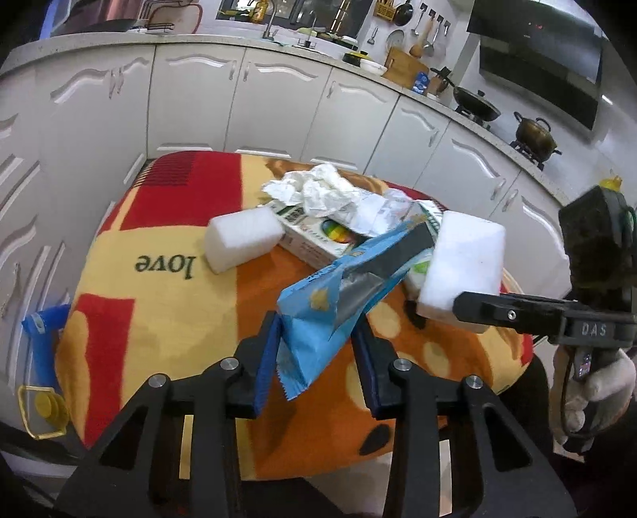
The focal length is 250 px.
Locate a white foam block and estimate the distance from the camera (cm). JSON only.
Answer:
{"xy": [243, 239], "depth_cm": 17.5}

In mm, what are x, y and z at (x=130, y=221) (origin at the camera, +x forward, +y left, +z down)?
(191, 184, -39)

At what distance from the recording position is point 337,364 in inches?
6.49

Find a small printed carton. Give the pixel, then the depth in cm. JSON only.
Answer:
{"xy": [315, 239], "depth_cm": 21.3}

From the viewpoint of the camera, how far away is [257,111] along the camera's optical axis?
1.08m

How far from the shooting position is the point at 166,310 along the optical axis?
151 mm

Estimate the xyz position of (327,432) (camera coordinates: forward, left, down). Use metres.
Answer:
(0.127, -0.008, 0.109)

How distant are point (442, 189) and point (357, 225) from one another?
1.01 meters

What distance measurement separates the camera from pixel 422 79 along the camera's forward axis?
4.043 feet

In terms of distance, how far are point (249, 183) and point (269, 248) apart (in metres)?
0.13

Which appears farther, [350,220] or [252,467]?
[350,220]

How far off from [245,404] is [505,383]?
29.7 centimetres

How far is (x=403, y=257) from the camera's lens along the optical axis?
0.12 meters

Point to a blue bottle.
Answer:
(42, 343)

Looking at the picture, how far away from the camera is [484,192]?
796 mm

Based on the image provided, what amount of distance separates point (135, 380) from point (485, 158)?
1159 millimetres

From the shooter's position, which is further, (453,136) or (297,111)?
(297,111)

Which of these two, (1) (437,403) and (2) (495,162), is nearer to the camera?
(1) (437,403)

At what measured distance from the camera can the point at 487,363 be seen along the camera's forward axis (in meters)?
0.20

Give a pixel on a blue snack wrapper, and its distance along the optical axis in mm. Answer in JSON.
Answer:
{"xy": [339, 291], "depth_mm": 95}

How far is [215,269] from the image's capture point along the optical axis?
0.18m
